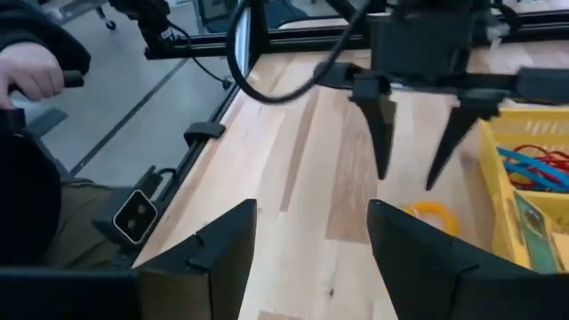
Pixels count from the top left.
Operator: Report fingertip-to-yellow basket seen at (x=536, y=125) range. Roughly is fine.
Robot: 30cm
